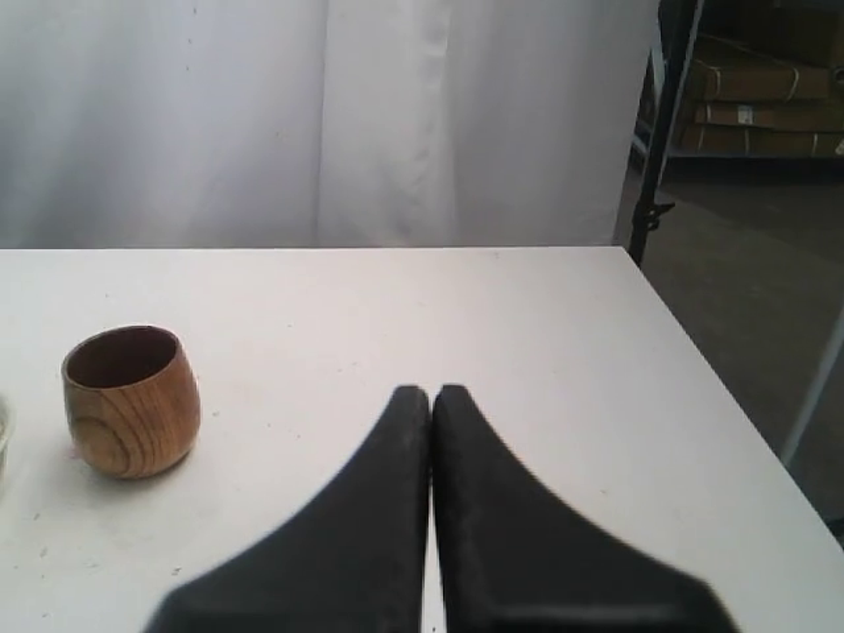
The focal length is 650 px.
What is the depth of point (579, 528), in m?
0.07
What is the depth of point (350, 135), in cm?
85.8
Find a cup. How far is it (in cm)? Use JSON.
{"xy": [131, 402], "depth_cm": 38.4}
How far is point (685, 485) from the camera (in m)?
0.45
